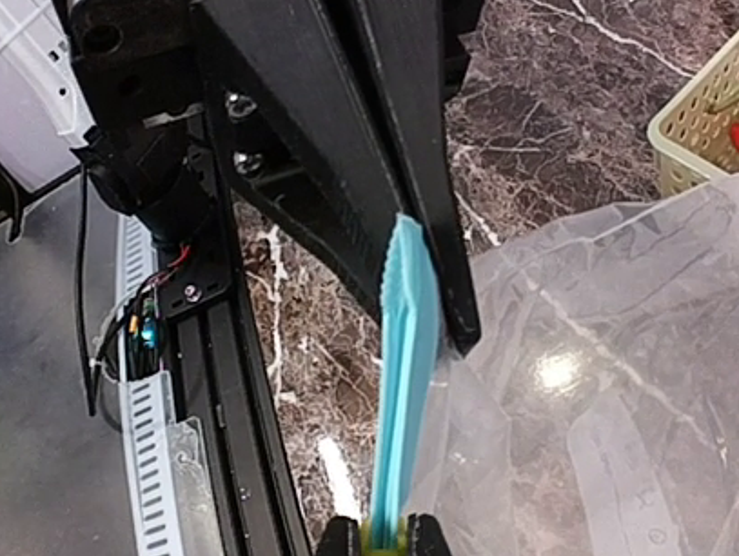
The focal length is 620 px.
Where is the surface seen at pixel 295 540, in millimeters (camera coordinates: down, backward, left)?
(163, -362, 46)

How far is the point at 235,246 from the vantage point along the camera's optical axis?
524 millimetres

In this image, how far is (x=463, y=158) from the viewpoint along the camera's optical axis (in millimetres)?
491

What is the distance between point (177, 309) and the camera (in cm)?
49.6

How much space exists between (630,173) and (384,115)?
1.233 ft

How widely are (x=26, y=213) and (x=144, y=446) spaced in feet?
1.352

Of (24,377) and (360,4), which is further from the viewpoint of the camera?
(24,377)

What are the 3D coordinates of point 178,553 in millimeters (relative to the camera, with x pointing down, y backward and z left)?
(186, -379, 127)

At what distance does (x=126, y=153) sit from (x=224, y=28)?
37.3cm

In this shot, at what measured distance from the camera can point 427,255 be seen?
0.095 m

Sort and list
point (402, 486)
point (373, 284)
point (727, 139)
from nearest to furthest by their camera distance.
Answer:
point (402, 486) → point (373, 284) → point (727, 139)

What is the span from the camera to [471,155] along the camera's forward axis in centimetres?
49.1

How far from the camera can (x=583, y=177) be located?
44.0cm

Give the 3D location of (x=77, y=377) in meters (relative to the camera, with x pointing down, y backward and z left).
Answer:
(0.090, -0.502, 0.255)

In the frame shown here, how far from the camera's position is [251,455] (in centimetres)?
40.5

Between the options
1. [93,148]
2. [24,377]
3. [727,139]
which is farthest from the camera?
[24,377]

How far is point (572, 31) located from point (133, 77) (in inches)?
20.23

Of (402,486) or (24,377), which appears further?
(24,377)

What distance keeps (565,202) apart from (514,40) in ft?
0.691

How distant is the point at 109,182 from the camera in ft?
1.476

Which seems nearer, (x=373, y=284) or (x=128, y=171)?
(x=373, y=284)

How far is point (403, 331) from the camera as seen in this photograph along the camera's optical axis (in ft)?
0.307

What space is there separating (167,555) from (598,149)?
0.428 m
